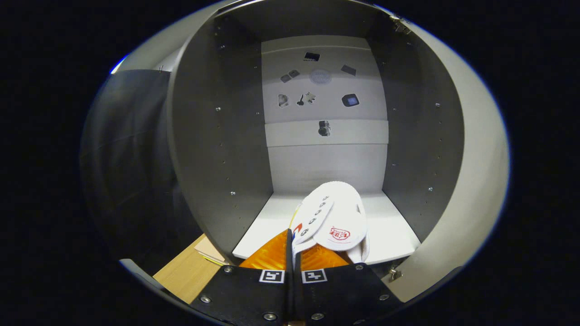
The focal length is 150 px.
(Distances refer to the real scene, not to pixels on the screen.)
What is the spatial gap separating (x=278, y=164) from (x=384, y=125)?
0.340 m

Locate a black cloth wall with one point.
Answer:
(131, 172)

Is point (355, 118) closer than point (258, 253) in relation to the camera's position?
No

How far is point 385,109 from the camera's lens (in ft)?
1.112

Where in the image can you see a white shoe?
[332,222]

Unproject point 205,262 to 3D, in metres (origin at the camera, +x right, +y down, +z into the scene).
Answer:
(-0.440, 0.539, 0.494)

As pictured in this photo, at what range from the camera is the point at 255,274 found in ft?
0.197

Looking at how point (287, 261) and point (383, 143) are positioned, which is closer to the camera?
point (287, 261)

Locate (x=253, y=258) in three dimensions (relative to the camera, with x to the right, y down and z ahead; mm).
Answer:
(-28, 72, 83)

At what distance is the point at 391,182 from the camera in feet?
1.158

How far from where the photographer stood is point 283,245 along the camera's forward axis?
0.349 feet

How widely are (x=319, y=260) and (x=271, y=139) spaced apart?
0.390 metres

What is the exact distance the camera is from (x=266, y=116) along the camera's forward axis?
424 mm

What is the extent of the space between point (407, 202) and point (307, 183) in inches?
11.55

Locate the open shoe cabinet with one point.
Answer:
(217, 149)

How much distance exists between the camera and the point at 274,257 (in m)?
0.086

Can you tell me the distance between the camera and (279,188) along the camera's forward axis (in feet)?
1.558

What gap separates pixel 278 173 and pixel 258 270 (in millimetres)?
397

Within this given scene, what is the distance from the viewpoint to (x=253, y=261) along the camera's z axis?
80mm

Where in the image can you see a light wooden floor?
[190, 272]

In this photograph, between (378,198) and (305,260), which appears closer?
(305,260)

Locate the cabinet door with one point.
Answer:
[476, 180]
